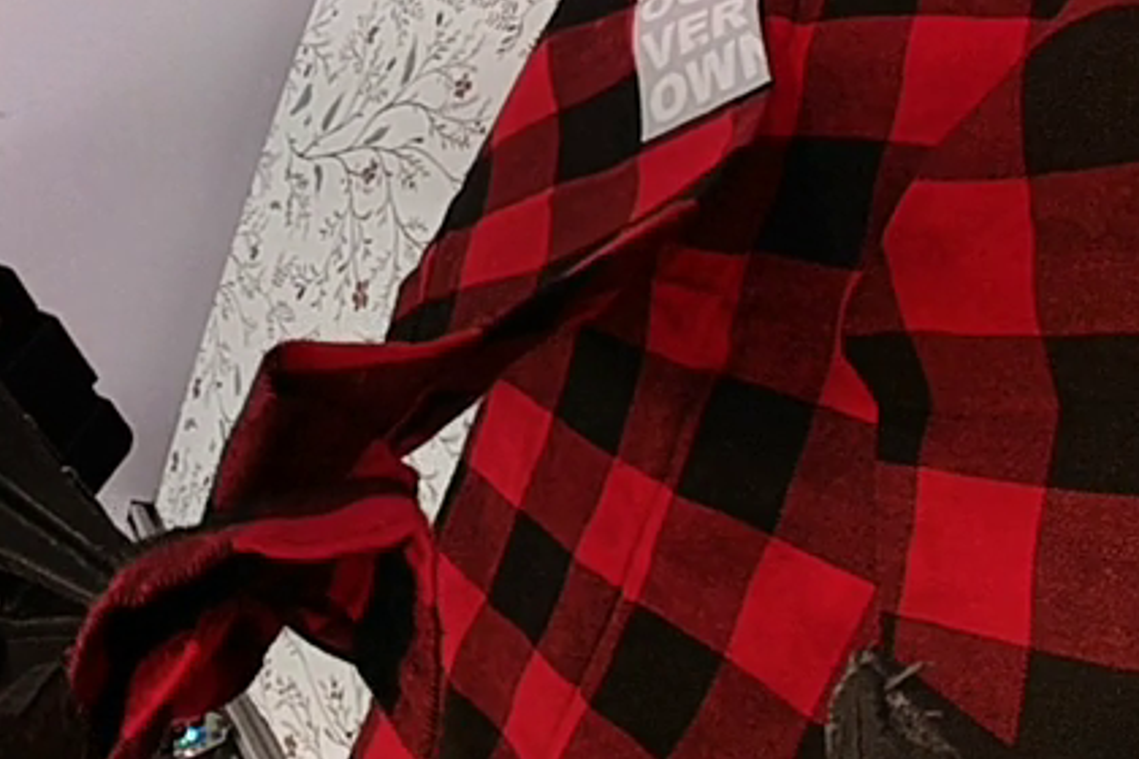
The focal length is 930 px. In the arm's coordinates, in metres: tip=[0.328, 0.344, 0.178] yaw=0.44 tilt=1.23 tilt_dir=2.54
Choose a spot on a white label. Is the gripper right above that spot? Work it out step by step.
White label: at (695, 25)
Going straight down, the gripper lands at: (1008, 652)
Gap right in the picture ~ -0.048 m
Gap up in the picture ~ 0.210 m
Picture right, in the arm's axes = (cos(yaw), sin(yaw)) = (cos(0.44), sin(0.44)) = (0.905, 0.426)
Picture up, in the arm's axes = (-sin(yaw), cos(yaw)) = (-0.426, 0.905)
Move = gap right * picture right + gap up * picture up = -0.048 * (0.905, 0.426) + 0.210 * (-0.426, 0.905) = (-0.133, 0.170) m
Target = tip + move = (0.328, 0.344) + (-0.133, 0.170) = (0.195, 0.514) m
Distance to move = sqrt((-0.133)**2 + 0.170**2) = 0.216 m
Lined up (within 0.02 m)? 0.216 >= 0.02, so no
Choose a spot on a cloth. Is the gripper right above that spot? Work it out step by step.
Cloth: at (907, 356)
Going straight down, the gripper lands at: (1008, 652)
Gap right in the picture ~ -0.013 m
Gap up in the picture ~ 0.079 m
Picture right, in the arm's axes = (cos(yaw), sin(yaw)) = (cos(0.44), sin(0.44)) = (0.905, 0.426)
Picture up, in the arm's axes = (-sin(yaw), cos(yaw)) = (-0.426, 0.905)
Move = gap right * picture right + gap up * picture up = -0.013 * (0.905, 0.426) + 0.079 * (-0.426, 0.905) = (-0.045, 0.066) m
Target = tip + move = (0.328, 0.344) + (-0.045, 0.066) = (0.283, 0.410) m
Distance to move = sqrt((-0.045)**2 + 0.066**2) = 0.080 m
Lined up (within 0.02 m)? 0.080 >= 0.02, so no
